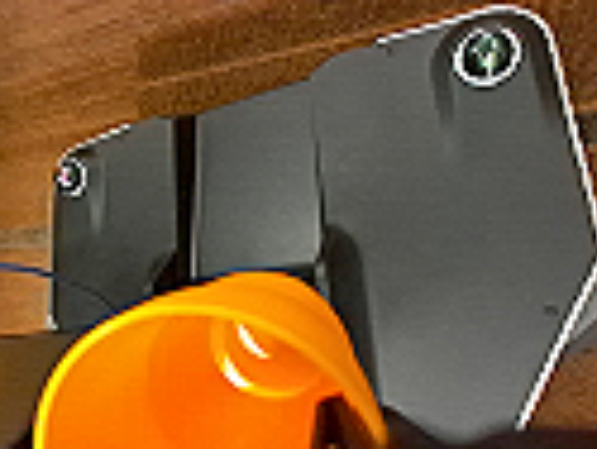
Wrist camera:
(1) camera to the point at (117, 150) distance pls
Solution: 593 mm or so.
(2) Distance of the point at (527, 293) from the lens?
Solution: Around 366 mm.
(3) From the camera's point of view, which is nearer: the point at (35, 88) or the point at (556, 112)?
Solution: The closer one is the point at (556, 112).
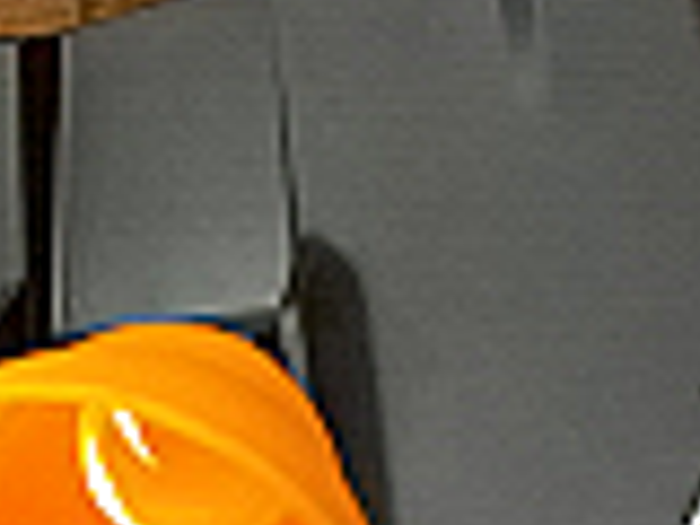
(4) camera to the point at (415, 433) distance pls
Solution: 411 mm or so.
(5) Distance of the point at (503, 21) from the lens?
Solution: Around 429 mm.
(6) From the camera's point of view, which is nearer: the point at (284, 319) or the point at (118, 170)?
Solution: The closer one is the point at (284, 319).
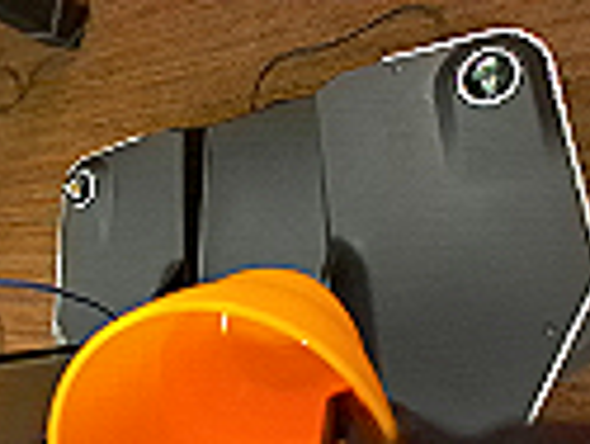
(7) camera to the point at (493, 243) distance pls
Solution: 384 mm or so.
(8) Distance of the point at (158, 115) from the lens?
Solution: Around 855 mm.
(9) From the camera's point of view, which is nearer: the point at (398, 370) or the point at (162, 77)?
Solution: The closer one is the point at (398, 370).
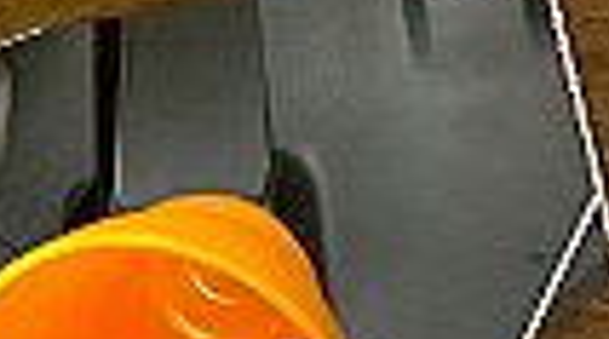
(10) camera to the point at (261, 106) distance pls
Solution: 500 mm or so.
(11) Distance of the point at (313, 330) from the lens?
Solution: Around 101 mm.
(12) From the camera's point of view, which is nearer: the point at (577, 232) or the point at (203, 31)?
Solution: The closer one is the point at (577, 232).
